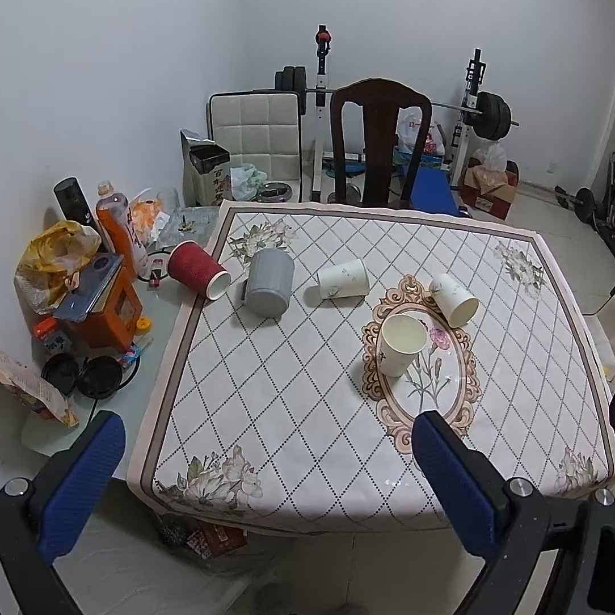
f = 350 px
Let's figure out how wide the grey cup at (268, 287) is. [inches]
Roughly 3.0 in.
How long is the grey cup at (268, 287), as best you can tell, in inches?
Looks like 4.8 in.
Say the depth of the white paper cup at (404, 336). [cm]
Somewhere near 48.7 cm.
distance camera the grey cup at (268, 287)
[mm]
It's about 578 mm away.
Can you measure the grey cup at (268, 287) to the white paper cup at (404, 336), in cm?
About 23.3 cm.
